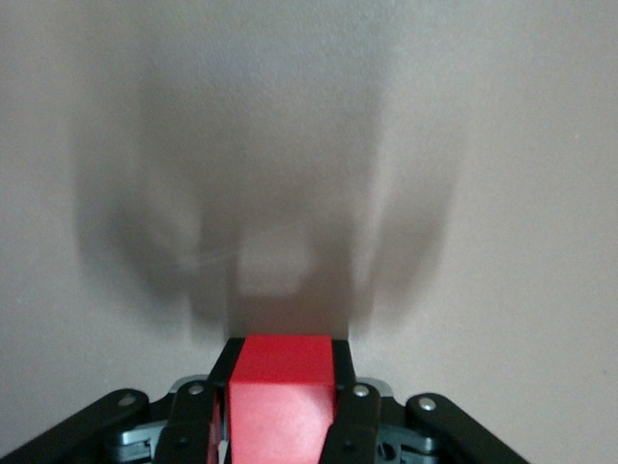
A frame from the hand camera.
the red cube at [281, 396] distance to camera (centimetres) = 11.6
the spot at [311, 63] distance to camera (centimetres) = 13.2
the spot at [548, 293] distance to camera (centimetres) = 15.5
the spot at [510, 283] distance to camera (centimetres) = 15.4
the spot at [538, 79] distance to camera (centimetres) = 13.5
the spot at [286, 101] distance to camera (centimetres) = 13.5
